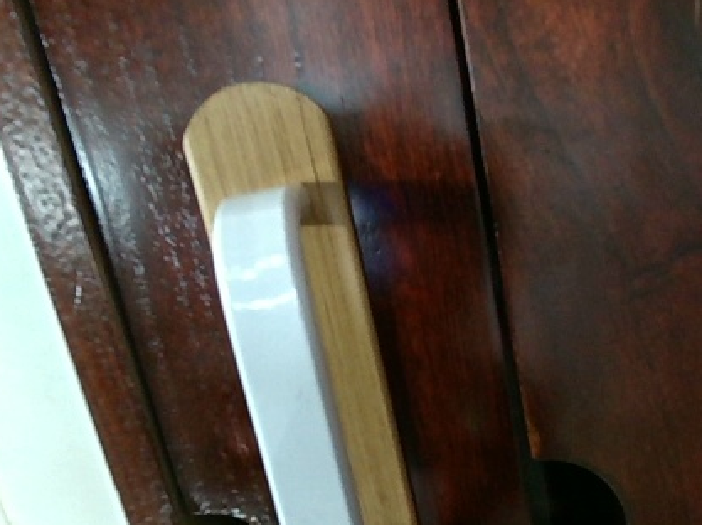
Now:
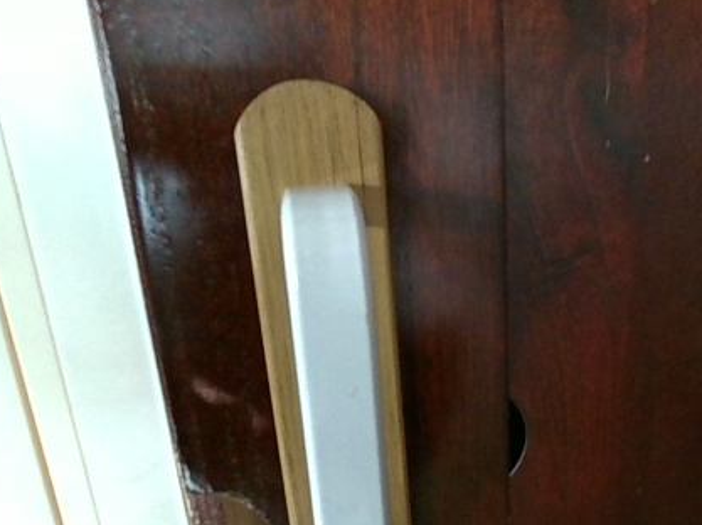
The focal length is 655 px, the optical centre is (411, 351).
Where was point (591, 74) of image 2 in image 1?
out of view
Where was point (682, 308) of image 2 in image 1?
out of view
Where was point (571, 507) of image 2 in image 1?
out of view
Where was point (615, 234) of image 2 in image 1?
out of view
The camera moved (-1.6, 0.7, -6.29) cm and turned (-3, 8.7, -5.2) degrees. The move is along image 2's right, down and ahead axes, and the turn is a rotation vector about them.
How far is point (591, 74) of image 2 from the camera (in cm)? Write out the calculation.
In image 1: out of view, so can't triangulate
Depth ≈ 19.0 cm
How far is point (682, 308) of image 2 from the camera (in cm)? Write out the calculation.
In image 1: out of view, so can't triangulate
Depth ≈ 21.8 cm
